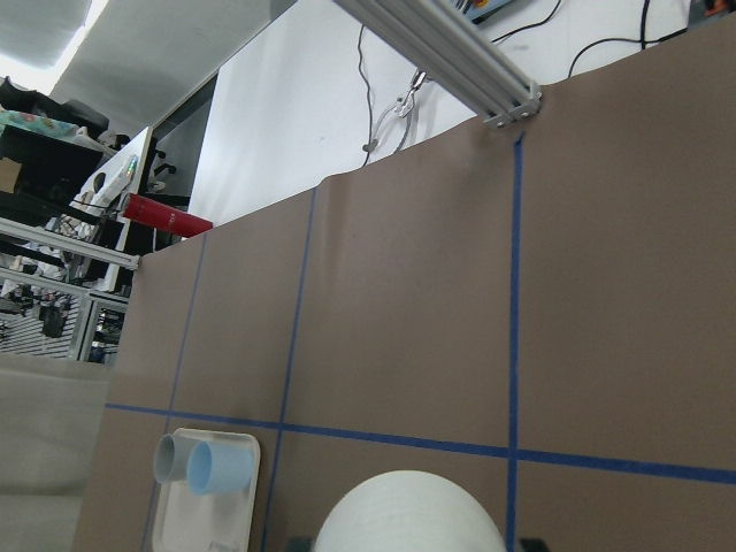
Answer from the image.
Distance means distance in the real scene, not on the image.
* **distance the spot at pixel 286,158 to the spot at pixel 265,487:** 0.74 m
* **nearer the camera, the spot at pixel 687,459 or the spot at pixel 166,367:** the spot at pixel 687,459
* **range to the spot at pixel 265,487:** 0.80 m
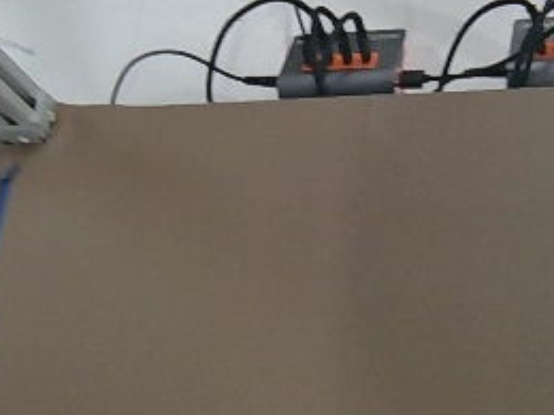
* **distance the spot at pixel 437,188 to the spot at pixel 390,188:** 0.03 m
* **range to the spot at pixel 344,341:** 0.58 m
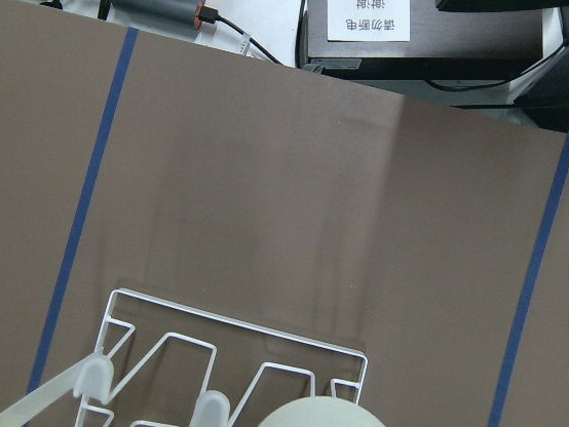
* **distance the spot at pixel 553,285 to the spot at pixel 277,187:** 0.26 m
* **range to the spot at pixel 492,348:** 0.41 m
